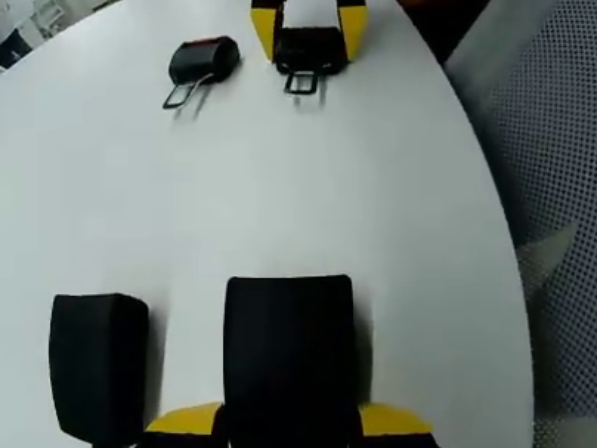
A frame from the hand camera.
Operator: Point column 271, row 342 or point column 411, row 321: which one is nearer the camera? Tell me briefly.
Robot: Point column 271, row 342, by the look of it.
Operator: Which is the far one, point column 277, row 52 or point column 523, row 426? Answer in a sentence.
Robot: That's point column 277, row 52.
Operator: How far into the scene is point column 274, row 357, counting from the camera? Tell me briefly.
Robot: Somewhere near 10.4 cm.
